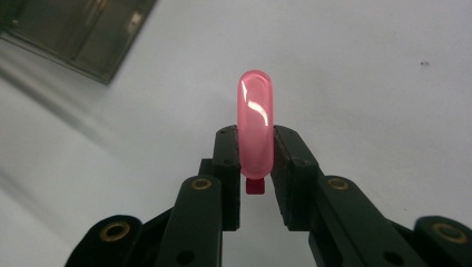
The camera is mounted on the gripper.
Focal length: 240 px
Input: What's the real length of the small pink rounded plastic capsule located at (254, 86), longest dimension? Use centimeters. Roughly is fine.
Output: 5 centimeters.
